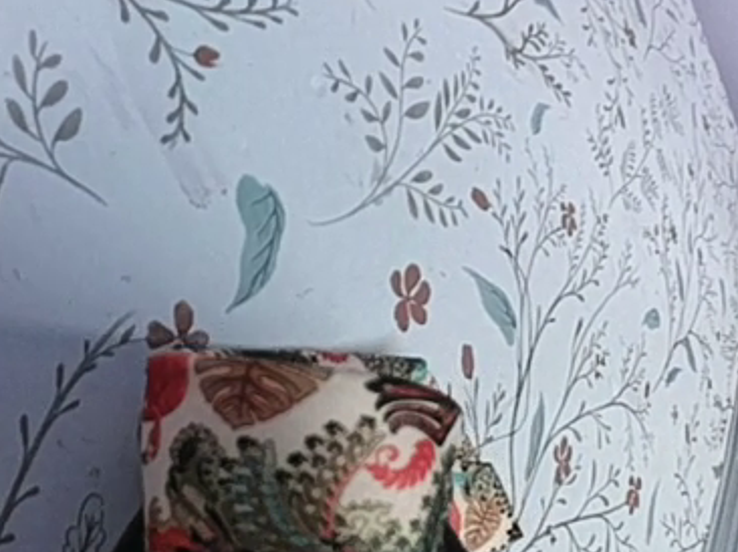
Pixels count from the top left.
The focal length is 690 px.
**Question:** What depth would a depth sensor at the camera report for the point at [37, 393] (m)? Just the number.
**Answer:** 0.099

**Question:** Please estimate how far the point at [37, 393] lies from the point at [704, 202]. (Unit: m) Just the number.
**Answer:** 0.441

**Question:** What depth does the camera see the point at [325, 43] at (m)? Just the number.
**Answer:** 0.161

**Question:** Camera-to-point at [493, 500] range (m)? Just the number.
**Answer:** 0.168

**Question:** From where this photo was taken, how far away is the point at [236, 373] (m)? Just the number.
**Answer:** 0.070

